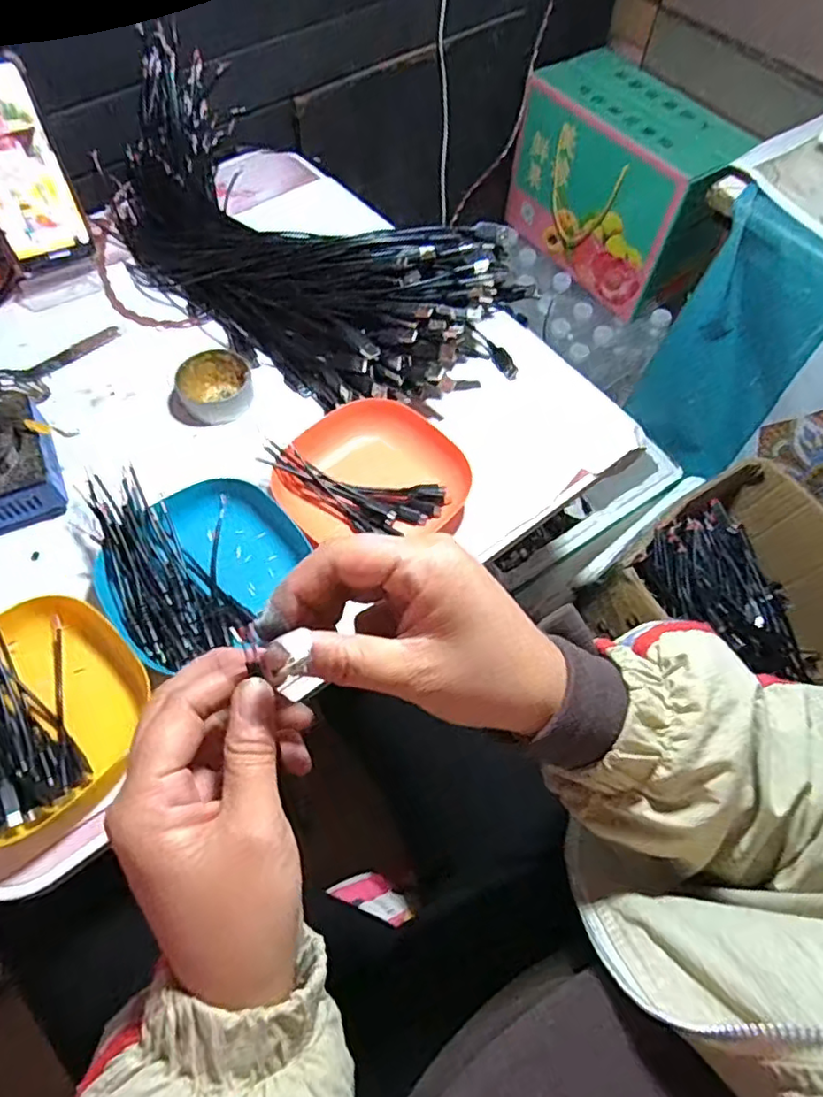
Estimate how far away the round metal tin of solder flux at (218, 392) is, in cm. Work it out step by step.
Edge pixels: (174, 388), (253, 388)
Actual size ~ 7.0 cm
Apparent size = 253 - 174 = 79 px
Focal length ~ 620 px
Distance = focal length * actual size / apparent size = 620 * 7.0 / 79 = 54.9 cm
